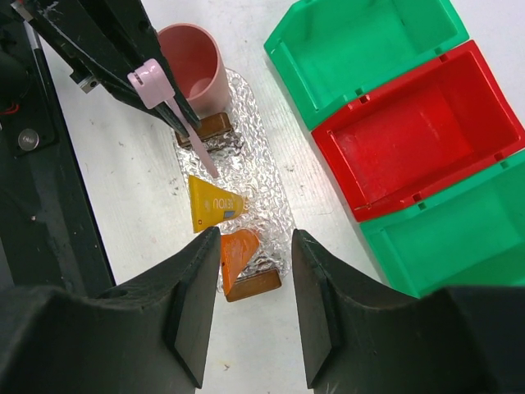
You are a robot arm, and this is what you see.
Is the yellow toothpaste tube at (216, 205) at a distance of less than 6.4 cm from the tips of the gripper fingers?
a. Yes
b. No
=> b. No
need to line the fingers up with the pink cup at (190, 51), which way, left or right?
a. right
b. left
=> b. left
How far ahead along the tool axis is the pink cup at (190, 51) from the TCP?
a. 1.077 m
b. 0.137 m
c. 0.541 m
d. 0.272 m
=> d. 0.272 m
